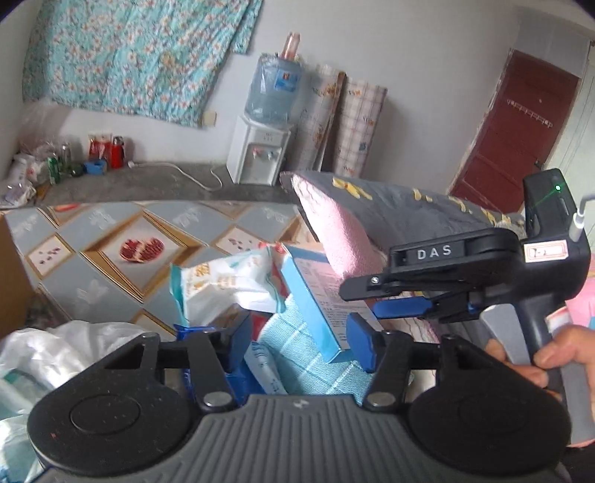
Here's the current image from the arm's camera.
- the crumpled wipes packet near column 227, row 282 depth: 0.261 m
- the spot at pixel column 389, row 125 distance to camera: 1.832 m
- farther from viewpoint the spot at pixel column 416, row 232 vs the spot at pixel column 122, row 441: the spot at pixel column 416, row 232
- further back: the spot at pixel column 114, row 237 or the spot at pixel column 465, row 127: the spot at pixel column 465, row 127
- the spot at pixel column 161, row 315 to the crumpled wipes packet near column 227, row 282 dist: 0.093 m
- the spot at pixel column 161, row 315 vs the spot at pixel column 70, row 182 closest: the spot at pixel column 161, row 315
